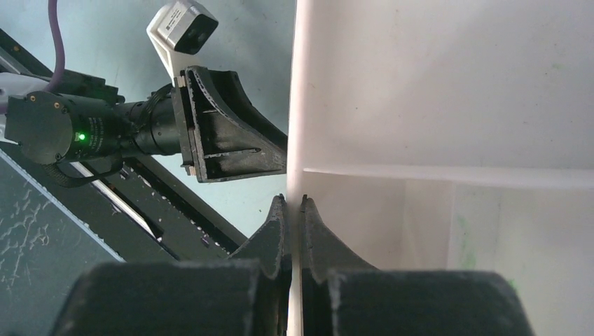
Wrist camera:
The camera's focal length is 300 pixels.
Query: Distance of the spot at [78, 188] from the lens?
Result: 444 millimeters.
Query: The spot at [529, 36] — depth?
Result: 179 millimeters.
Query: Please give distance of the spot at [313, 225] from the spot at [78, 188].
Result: 477 millimeters.
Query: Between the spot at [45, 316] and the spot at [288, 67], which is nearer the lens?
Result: The spot at [288, 67].
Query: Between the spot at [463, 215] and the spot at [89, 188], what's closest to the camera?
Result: The spot at [463, 215].
